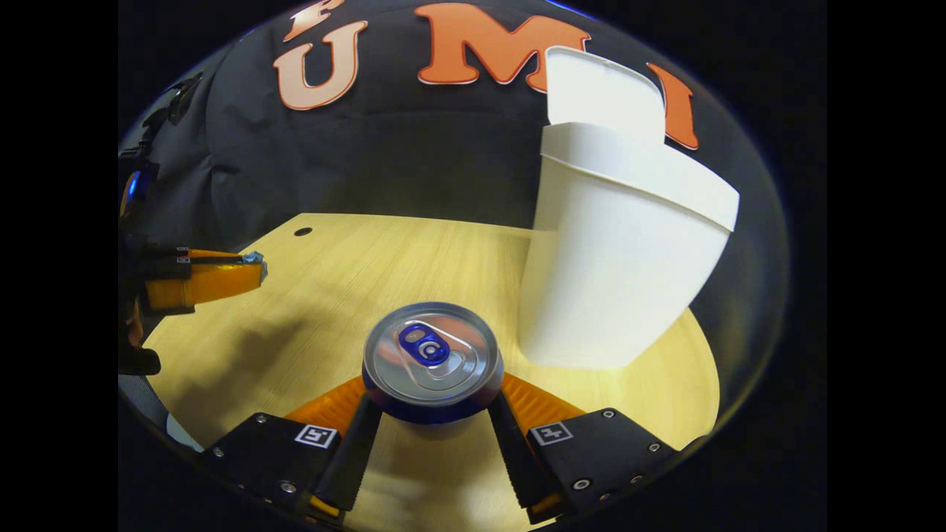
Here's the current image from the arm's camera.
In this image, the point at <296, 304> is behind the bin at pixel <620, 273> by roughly 128 mm.
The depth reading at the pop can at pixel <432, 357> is 87 mm.
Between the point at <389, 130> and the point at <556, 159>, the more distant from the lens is the point at <389, 130>.
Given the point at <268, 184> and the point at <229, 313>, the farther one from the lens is the point at <268, 184>.
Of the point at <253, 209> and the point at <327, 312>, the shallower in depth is the point at <327, 312>.
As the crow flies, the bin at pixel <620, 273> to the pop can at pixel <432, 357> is 182 mm.
